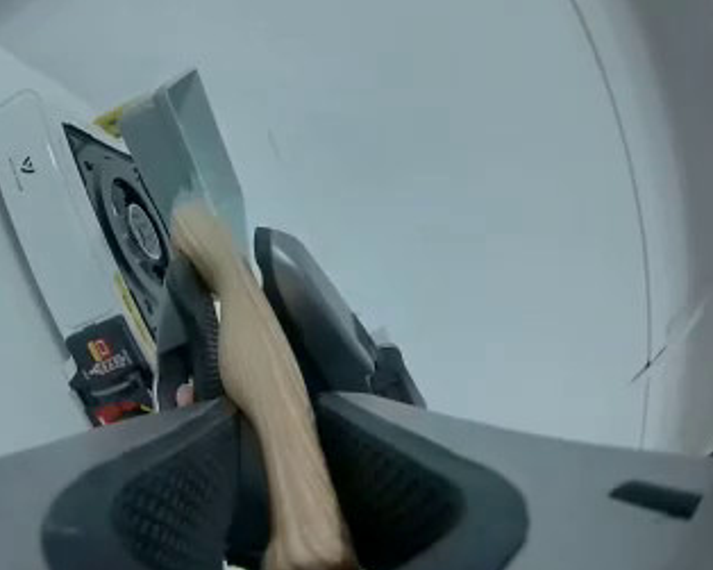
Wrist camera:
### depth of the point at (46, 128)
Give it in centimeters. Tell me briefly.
The camera is separated from the point at (46, 128) by 19.6 cm.

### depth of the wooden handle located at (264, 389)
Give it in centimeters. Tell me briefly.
The camera is separated from the wooden handle located at (264, 389) by 9.8 cm.

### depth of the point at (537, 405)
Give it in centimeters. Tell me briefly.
The camera is separated from the point at (537, 405) by 117.7 cm.

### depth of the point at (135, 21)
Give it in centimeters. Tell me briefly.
The camera is separated from the point at (135, 21) by 51.5 cm.

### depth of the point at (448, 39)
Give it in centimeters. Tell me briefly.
The camera is separated from the point at (448, 39) by 78.9 cm.

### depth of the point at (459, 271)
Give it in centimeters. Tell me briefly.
The camera is separated from the point at (459, 271) by 93.2 cm.

